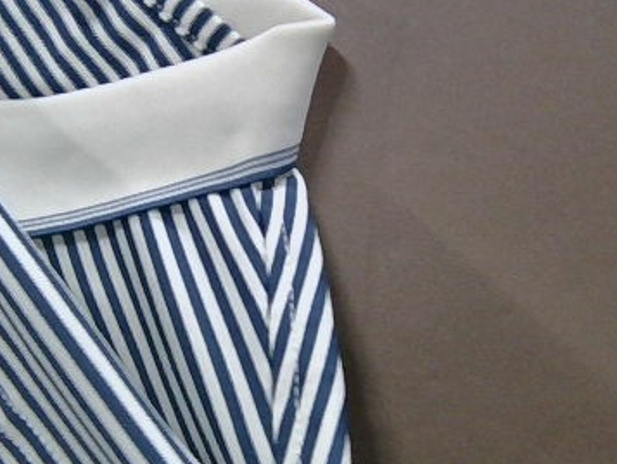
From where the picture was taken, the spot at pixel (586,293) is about 21 centimeters away.
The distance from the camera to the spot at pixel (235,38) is 23 centimeters.
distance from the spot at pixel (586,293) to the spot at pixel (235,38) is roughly 12 centimeters
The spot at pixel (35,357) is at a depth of 20 centimeters.
